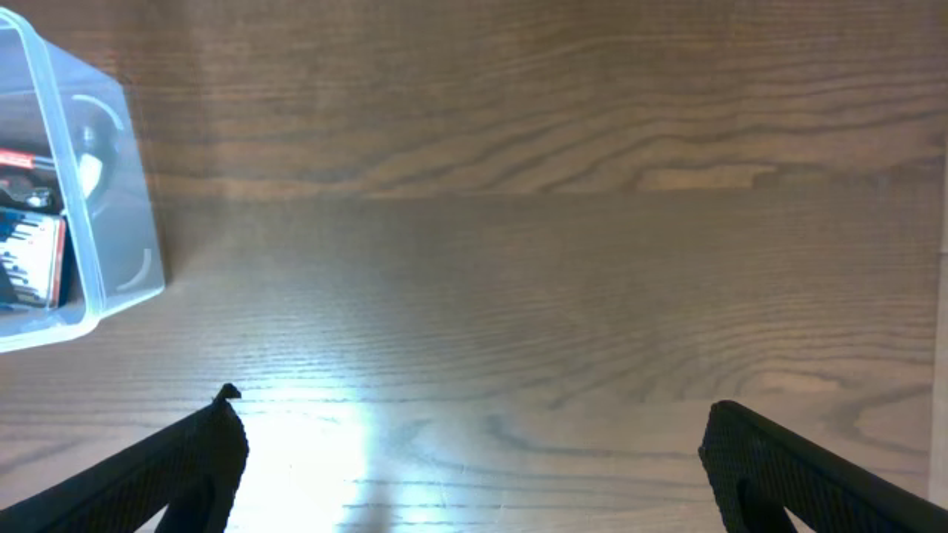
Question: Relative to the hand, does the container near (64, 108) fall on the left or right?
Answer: left

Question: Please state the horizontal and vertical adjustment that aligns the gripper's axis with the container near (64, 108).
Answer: left: 23.0 cm; up: 4.0 cm

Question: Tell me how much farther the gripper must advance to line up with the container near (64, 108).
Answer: 20.7 cm

